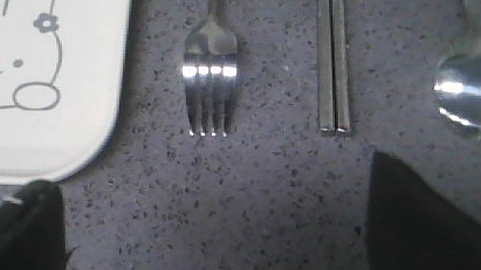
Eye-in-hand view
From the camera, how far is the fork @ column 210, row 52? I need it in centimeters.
26.6 cm.
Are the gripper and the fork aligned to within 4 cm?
Yes.
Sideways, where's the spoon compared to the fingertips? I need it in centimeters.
Right 11.7 cm.
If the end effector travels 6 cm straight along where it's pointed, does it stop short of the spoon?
Yes.
